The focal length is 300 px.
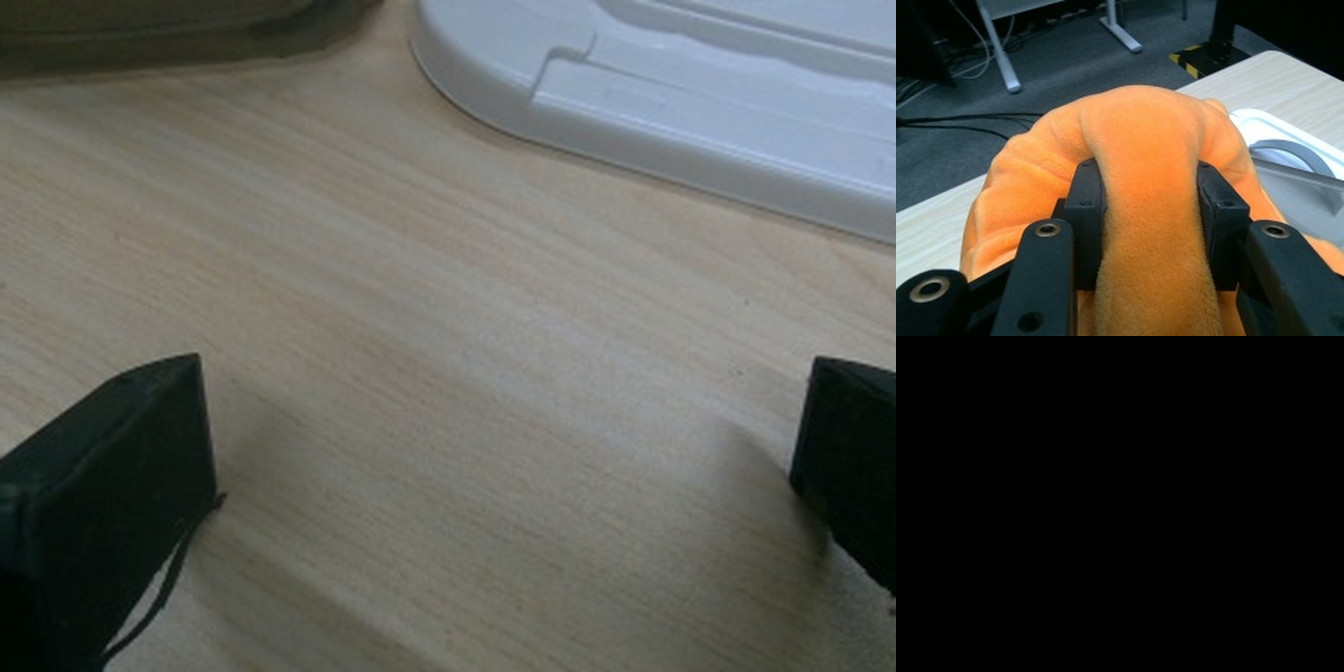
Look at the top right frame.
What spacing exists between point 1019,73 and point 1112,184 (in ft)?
6.092

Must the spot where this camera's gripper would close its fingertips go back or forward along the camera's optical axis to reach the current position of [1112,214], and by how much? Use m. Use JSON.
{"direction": "back", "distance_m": 0.027}

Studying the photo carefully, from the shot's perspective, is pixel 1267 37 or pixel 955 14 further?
pixel 955 14

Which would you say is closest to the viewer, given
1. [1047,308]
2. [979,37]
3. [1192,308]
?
[1047,308]

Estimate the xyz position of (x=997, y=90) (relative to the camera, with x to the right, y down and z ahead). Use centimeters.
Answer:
(-67.6, -42.9, 166.7)

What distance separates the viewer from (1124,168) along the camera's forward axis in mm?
94

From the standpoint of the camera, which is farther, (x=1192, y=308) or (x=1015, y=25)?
(x=1015, y=25)

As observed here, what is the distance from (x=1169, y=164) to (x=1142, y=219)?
21mm

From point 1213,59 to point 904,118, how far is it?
165.7 centimetres

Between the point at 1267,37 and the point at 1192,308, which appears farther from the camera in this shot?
the point at 1267,37

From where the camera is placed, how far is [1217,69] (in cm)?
158.9

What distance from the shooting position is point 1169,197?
0.089 meters

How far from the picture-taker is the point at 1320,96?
478 mm

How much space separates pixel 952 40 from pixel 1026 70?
0.621 metres

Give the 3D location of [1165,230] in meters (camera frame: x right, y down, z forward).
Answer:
(0.013, 0.017, 0.085)

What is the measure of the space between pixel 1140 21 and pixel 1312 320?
228.0 cm

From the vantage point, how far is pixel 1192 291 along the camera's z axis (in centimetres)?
7.8

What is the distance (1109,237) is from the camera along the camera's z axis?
3.29 inches

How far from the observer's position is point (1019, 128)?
1446 millimetres

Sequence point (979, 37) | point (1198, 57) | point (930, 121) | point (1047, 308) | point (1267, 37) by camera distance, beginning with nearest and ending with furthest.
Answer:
point (1047, 308) → point (1267, 37) → point (930, 121) → point (1198, 57) → point (979, 37)

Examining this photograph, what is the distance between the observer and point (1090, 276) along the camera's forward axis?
0.081 meters

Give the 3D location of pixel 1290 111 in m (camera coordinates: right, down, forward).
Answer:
(0.257, -0.086, 0.459)

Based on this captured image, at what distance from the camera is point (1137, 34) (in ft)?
6.451

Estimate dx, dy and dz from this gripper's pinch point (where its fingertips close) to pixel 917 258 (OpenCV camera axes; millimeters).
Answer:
(-241, 97, 231)

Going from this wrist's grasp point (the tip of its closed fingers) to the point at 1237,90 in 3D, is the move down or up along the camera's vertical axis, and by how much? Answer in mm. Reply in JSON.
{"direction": "up", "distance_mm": 136}

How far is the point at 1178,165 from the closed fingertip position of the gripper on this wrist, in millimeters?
22

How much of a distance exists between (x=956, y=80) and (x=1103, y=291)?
2.007m
